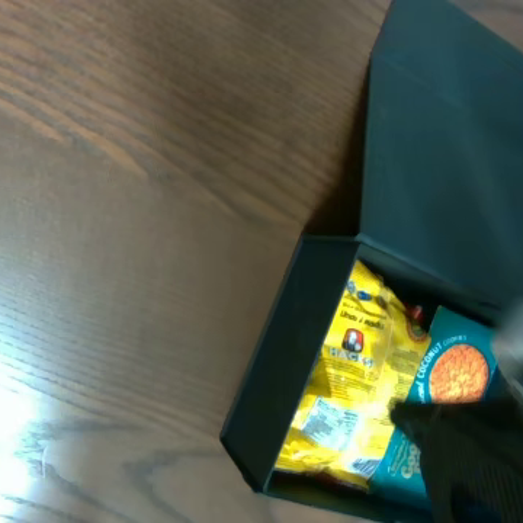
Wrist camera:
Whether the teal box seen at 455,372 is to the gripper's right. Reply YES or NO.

YES

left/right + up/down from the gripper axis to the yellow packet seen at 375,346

right: 5.0 inches; down: 5.3 inches

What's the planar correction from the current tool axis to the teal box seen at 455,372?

right: 8.1 inches; down: 6.9 inches

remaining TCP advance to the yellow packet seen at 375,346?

8.4 inches

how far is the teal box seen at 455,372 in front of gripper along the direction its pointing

9.2 inches

